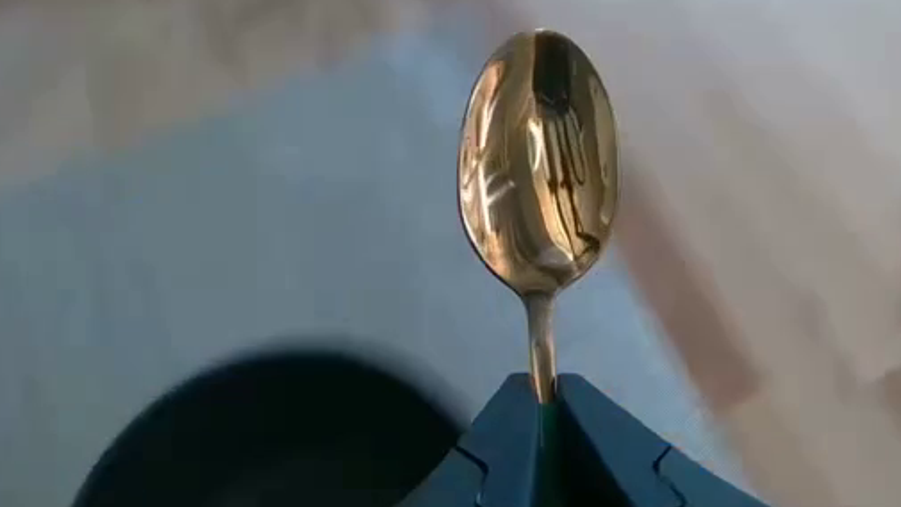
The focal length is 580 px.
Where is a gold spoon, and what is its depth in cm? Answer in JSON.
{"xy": [537, 154], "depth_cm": 11.4}
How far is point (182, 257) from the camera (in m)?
0.304
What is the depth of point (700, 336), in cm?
28.4
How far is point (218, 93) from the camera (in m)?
0.341
